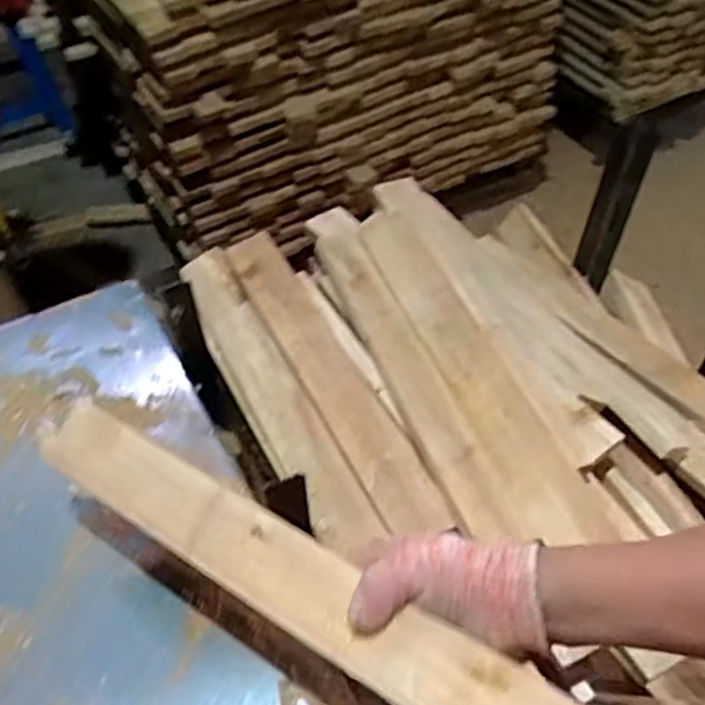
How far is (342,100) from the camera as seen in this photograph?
1.726 meters

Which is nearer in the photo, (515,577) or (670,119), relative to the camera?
(515,577)

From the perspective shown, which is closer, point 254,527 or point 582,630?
point 582,630

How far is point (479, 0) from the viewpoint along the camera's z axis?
5.685 feet

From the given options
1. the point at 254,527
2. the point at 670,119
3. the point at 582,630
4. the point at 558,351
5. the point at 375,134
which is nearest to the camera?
the point at 582,630

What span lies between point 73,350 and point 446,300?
0.449 m

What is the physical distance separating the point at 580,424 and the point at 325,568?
380 millimetres

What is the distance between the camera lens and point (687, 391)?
92.6 centimetres

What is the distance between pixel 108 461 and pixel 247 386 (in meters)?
0.240

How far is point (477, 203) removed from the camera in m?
2.335

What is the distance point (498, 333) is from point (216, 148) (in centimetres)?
99.3

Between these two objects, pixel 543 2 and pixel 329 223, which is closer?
pixel 329 223

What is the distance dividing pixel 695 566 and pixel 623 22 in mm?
2006

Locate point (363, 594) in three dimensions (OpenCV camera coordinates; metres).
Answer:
(0.007, 0.159, 0.457)

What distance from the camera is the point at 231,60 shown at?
1503 millimetres

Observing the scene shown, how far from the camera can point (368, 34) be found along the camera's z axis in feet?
5.444

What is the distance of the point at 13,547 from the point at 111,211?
73.49 inches

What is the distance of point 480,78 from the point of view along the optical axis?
189.7 centimetres

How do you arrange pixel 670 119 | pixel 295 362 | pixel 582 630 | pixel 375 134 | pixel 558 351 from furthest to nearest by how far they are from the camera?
pixel 670 119, pixel 375 134, pixel 558 351, pixel 295 362, pixel 582 630

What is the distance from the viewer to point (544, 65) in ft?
6.669

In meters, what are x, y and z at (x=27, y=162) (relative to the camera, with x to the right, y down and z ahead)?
(-1.210, -0.708, 2.621)

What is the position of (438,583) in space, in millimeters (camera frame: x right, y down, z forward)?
(56, 149, 449)

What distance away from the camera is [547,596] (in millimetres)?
440
